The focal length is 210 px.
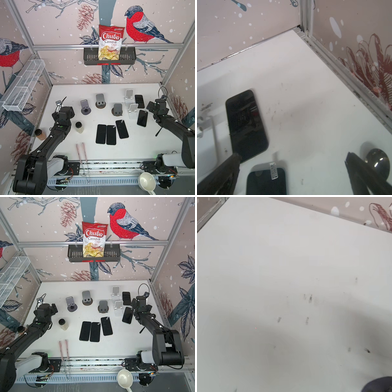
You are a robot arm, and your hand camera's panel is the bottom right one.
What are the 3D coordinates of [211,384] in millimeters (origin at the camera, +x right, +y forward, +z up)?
(-98, 242, -98)

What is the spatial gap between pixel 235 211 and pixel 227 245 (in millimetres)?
98

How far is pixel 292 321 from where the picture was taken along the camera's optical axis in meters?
0.307

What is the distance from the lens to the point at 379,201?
461 mm

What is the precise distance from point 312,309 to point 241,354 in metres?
0.119

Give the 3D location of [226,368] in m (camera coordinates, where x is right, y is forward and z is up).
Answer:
(-0.085, 0.255, -0.084)

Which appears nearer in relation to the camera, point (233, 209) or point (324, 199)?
point (233, 209)

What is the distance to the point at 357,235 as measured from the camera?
437 millimetres

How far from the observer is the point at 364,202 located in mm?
470

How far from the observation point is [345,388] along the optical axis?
10.73 inches

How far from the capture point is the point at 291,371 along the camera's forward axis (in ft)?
0.884

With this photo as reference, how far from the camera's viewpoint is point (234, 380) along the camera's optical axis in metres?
0.249

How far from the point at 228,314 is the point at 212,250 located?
12.6cm

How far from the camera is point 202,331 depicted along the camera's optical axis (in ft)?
0.894

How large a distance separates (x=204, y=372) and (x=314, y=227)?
0.320 m

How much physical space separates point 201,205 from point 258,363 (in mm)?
367

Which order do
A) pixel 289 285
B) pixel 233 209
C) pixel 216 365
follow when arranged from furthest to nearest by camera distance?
pixel 233 209 → pixel 289 285 → pixel 216 365

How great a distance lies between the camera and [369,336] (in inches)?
12.53

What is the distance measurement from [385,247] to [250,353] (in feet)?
1.036

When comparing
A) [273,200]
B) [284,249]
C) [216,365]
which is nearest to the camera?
[216,365]

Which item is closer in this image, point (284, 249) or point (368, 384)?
point (368, 384)

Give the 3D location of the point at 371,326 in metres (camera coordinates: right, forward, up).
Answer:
(0.105, 0.327, -0.042)

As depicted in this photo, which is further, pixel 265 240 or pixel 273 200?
pixel 273 200
